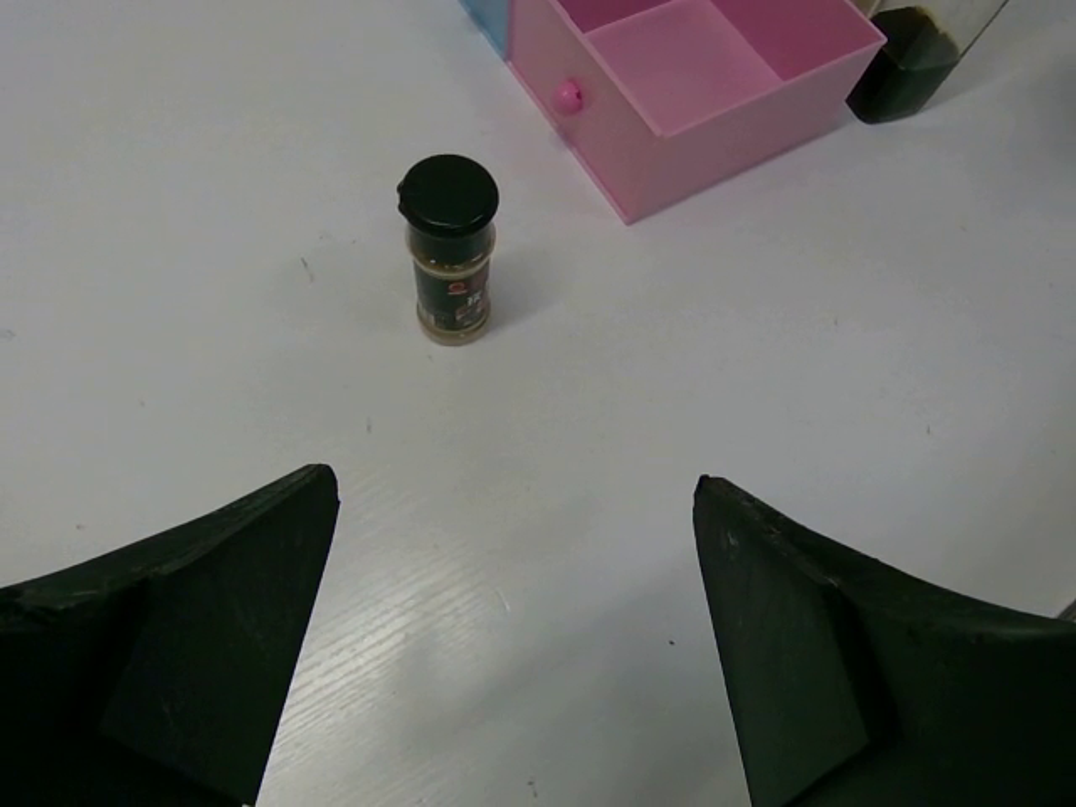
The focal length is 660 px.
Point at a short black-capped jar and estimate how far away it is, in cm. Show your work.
Location: (449, 197)
Opposite edges: (411, 249), (491, 249)
Size in the image = 491 - 411 = 80 px
Actual size ≈ 3.5 cm
Depth = focal length * actual size / size in the image = 660 * 3.5 / 80 = 28.9 cm
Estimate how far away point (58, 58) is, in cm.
39.9
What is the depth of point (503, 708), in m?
0.294
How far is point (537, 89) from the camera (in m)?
0.418
